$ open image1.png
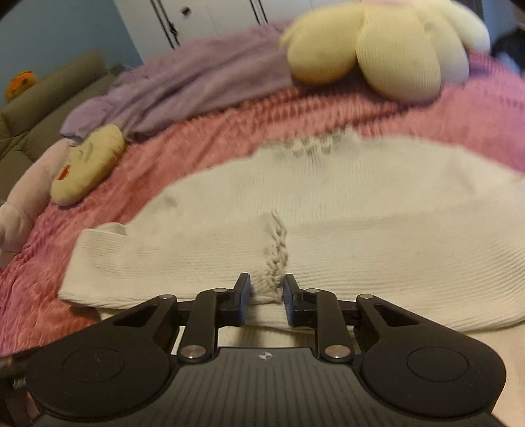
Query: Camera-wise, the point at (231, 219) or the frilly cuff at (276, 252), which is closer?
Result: The nearer one is the frilly cuff at (276, 252).
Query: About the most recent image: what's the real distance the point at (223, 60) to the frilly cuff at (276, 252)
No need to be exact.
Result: It comes to 615 mm.
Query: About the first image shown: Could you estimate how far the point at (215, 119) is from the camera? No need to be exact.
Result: Depth: 469 mm.
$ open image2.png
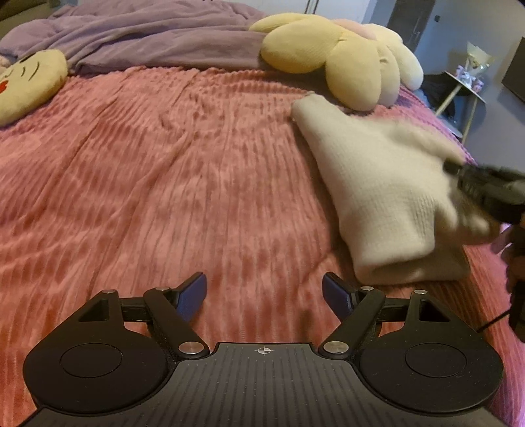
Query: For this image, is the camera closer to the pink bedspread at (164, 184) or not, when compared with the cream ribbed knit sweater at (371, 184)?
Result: no
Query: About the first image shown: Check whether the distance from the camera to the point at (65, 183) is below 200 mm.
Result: no
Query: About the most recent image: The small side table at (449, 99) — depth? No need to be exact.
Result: 1397 mm from the camera.
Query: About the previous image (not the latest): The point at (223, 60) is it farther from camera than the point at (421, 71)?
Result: yes
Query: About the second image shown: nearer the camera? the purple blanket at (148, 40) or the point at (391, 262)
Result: The point at (391, 262) is closer to the camera.
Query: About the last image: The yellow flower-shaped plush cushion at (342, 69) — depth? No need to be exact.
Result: I'd say 409 mm.
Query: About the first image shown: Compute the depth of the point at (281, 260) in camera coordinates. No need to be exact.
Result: Its depth is about 168 mm.
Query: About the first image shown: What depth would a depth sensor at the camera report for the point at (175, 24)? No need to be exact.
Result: Close to 1466 mm.
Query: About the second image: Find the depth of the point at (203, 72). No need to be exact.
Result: Approximately 440 mm.
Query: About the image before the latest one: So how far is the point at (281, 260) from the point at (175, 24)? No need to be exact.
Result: Approximately 2284 mm.
